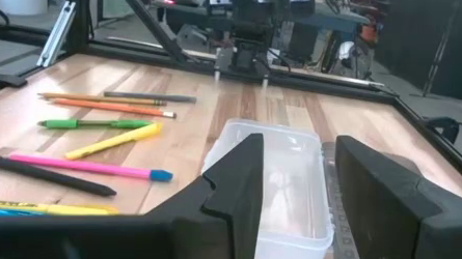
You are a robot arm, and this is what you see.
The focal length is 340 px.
**how much distance between gripper fingers and the black pen located at <1, 163>**
roughly 0.38 m

**which closer to fingertip, the green pen located at <52, 123> or the pink marker located at <158, 175>**
the pink marker

